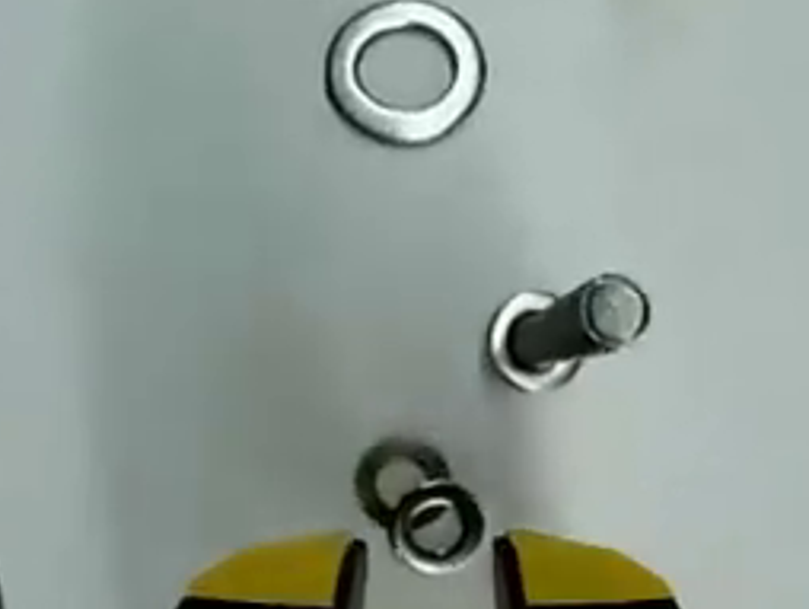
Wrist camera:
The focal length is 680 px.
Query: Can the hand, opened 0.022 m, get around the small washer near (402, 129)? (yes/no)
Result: No
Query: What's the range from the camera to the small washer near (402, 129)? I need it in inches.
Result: Roughly 5.8 in from the viewpoint.
